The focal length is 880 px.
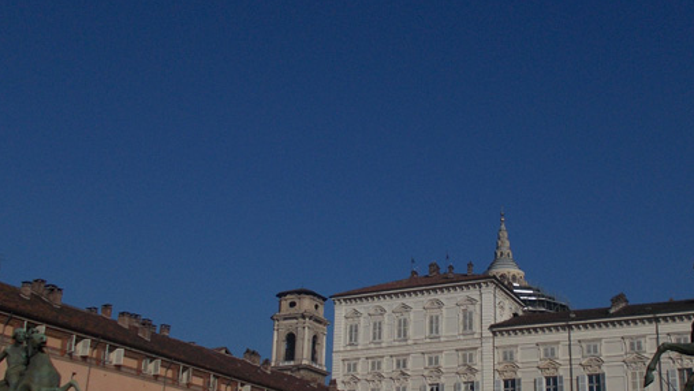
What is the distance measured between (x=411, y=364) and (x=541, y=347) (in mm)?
10585

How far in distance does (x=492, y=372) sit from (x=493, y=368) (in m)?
0.34

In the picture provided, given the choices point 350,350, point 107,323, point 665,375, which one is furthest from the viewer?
point 350,350

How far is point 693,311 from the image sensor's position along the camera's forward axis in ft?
194

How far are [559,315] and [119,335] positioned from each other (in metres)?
35.0

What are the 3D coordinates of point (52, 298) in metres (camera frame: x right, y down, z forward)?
(-14.91, 5.28, 45.80)

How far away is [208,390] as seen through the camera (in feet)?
159

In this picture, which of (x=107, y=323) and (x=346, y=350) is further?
(x=346, y=350)

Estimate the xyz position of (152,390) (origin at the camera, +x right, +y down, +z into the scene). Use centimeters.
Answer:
(-977, 983, 4480)

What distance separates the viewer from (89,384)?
41.4 m

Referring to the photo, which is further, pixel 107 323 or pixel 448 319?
pixel 448 319

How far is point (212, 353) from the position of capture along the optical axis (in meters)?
56.3

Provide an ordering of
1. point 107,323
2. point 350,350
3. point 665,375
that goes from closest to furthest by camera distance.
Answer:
point 107,323 → point 665,375 → point 350,350

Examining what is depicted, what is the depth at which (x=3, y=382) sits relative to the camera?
56.6ft

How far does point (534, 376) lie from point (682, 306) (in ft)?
38.7

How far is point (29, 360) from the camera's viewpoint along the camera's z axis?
17.1 metres

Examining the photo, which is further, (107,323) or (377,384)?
(377,384)

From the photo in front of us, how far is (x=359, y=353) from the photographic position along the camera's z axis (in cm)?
7158

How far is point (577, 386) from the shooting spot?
6222 centimetres

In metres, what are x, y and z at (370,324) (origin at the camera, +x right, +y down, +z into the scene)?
(1.98, 10.62, 71.98)

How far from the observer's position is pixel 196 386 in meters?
47.7

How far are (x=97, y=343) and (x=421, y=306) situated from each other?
3325cm

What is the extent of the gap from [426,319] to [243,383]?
72.2ft
